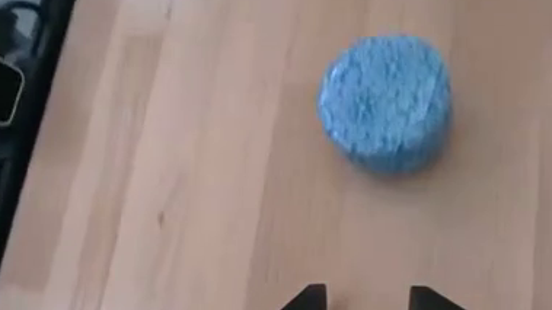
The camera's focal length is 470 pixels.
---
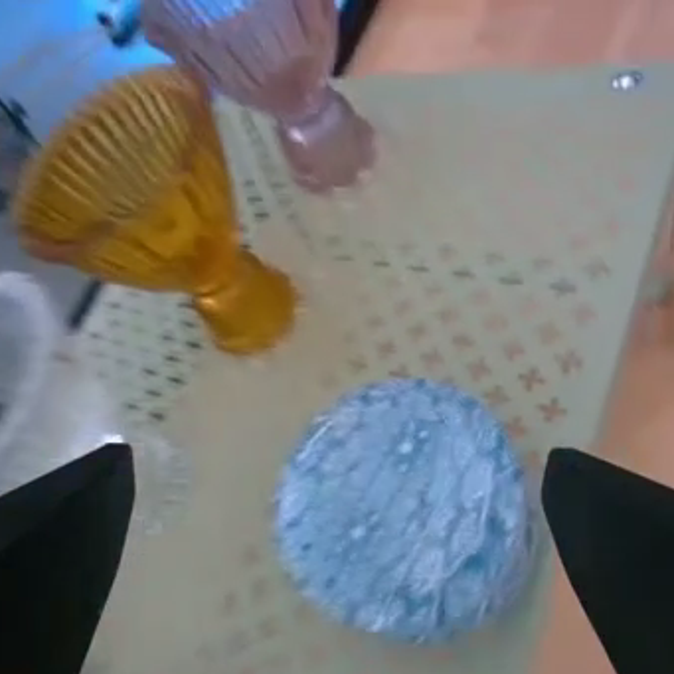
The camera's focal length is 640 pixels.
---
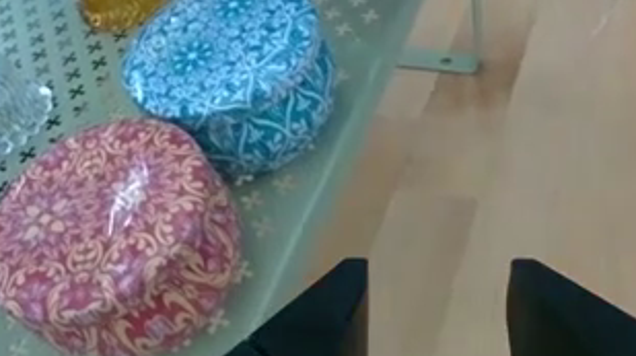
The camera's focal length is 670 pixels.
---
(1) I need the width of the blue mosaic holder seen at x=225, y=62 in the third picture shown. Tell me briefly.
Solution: About 6.4 centimetres, judging by the image.
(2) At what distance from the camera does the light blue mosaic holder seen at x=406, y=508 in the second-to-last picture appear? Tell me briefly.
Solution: 15.0 centimetres from the camera.
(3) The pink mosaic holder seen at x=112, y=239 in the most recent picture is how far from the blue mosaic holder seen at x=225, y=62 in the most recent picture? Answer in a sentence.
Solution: I get 6.0 centimetres.
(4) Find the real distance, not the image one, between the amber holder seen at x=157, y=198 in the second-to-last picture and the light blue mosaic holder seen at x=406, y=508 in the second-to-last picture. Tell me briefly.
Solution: About 10.6 centimetres apart.
